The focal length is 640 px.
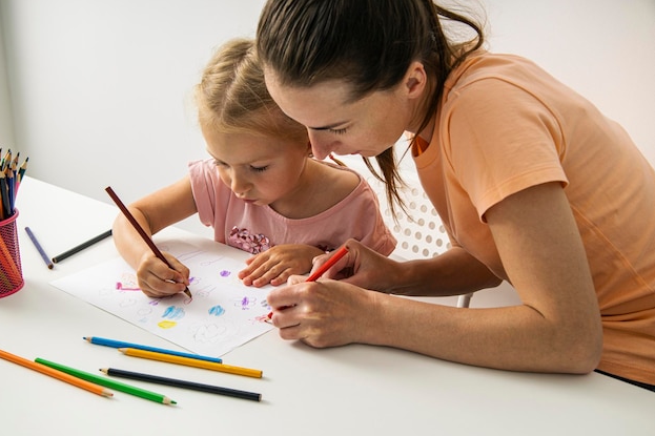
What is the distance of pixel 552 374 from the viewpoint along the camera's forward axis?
79cm

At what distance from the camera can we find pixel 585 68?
1420 mm

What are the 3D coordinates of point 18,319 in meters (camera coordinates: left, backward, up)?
(0.42, -0.87, -0.14)

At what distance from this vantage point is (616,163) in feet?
2.77

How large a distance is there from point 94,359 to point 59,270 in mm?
302

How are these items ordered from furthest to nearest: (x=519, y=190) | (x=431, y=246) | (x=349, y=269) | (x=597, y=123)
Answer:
(x=431, y=246)
(x=349, y=269)
(x=597, y=123)
(x=519, y=190)

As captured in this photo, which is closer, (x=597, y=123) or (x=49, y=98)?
(x=597, y=123)

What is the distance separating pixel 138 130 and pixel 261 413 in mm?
1968

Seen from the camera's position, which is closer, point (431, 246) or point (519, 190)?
point (519, 190)

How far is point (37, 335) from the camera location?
84 cm

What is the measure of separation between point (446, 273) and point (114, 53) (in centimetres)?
181

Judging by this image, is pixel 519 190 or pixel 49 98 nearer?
pixel 519 190

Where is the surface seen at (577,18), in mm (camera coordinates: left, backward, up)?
(-542, -1396, 433)

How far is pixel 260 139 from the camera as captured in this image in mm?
1094

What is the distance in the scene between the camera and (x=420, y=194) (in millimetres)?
1505

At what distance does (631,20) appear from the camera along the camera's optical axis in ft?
4.34

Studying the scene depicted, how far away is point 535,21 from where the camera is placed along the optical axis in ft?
4.78

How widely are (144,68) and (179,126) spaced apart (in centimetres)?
25

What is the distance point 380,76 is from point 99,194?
90.3 inches

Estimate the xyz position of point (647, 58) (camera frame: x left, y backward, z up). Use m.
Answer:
(-0.66, -1.33, 0.33)

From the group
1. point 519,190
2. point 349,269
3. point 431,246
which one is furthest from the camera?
point 431,246

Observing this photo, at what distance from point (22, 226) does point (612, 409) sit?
101 centimetres

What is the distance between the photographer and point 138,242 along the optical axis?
1.07 m
